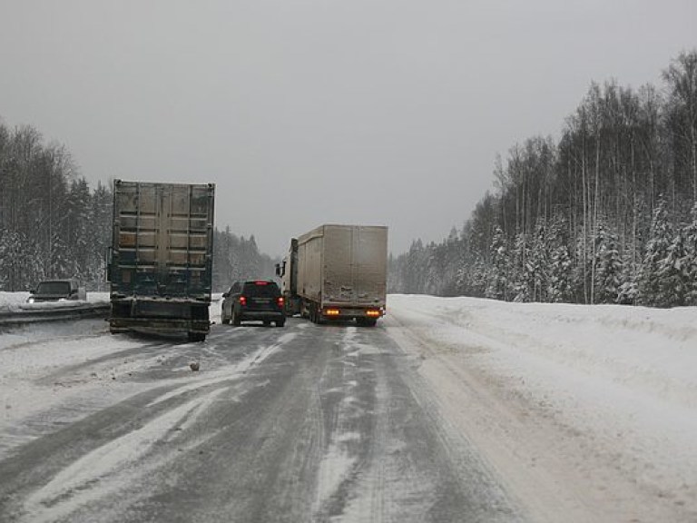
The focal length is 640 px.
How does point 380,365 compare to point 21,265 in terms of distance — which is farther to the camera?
point 21,265

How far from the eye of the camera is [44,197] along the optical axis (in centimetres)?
6475

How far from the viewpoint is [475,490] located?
4902 mm

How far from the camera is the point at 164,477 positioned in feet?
16.8

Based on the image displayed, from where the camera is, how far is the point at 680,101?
4044 centimetres

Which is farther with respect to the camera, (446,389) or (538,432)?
(446,389)

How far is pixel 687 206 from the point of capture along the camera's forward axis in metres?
46.3

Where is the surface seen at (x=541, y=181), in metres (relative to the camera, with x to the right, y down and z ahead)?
(19.45, -8.10, 65.06)

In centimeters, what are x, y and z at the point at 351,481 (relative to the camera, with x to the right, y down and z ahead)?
(2, 173, 507)

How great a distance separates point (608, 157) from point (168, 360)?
43.6 m

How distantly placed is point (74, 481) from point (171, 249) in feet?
40.3

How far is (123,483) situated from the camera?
16.1 feet

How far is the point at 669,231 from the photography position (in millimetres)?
41344

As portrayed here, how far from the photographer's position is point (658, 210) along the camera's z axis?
42250mm

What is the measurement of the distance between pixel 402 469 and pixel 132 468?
223cm

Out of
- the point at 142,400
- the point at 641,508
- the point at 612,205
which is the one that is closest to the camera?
the point at 641,508

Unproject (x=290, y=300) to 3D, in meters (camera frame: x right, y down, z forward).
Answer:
(-3.10, 2.08, 34.72)

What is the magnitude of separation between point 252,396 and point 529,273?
2159 inches

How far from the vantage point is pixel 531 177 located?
6662 cm

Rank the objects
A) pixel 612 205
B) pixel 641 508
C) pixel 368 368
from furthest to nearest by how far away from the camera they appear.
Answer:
pixel 612 205 > pixel 368 368 > pixel 641 508

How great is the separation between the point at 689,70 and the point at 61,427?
4302cm

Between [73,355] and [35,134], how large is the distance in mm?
62327

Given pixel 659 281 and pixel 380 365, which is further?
pixel 659 281
